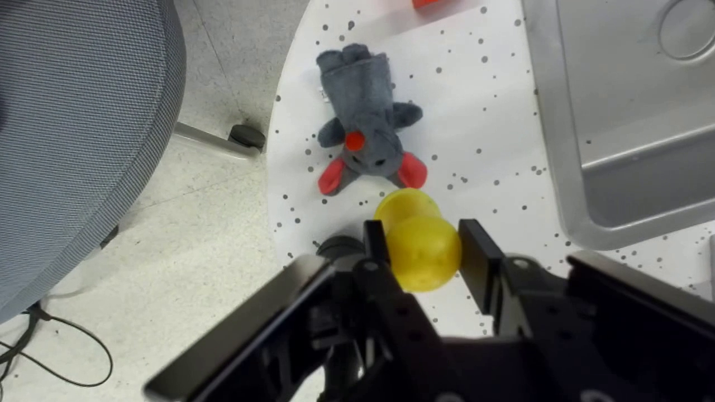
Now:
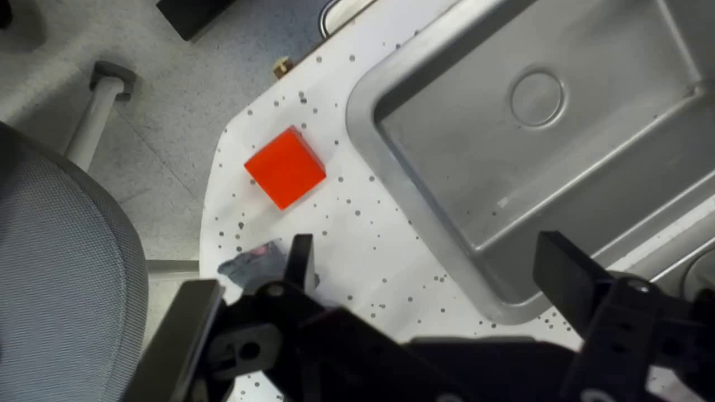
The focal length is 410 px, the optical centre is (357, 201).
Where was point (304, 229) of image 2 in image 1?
[419, 57]
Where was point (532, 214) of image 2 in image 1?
[627, 156]
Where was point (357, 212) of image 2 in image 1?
[484, 58]
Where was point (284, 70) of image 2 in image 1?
out of view
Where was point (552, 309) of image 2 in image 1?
[635, 246]
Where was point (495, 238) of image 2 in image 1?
[579, 168]
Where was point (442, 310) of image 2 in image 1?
[524, 207]
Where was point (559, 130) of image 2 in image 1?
[696, 73]
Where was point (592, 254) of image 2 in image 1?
[701, 203]
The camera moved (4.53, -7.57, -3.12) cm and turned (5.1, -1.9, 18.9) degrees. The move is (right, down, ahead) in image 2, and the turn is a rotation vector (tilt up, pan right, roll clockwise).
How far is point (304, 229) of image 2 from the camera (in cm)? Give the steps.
In image 1: (419, 57)
Lens distortion: small
With the camera's turn undone = (419, 57) rotated by (-5.1, 1.9, -18.9) degrees = (388, 82)
Parallax in y = 82 − 229 = -147 px
Pixels from centre = 82 − 201 = -119 px
Depth = (focal length × move down − pixels from centre × move ahead) ÷ parallax = (410 × (-7.57) − (-119) × (-3.12)) ÷ (-147) = (-3103.7 − 371.28) ÷ (-147) = -3474.98 ÷ (-147) = 23.6 cm
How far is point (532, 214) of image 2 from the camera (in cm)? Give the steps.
In image 1: (627, 156)
Lens distortion: small
With the camera's turn undone = (627, 156) rotated by (-5.1, 1.9, -18.9) degrees = (619, 104)
Parallax in y = 104 − 214 = -110 px
Pixels from centre = 104 − 201 = -97 px
Depth = (focal length × move down − pixels from centre × move ahead) ÷ parallax = (410 × (-7.57) − (-97) × (-3.12)) ÷ (-110) = (-3103.7 − 302.64) ÷ (-110) = -3406.34 ÷ (-110) = 31.0 cm
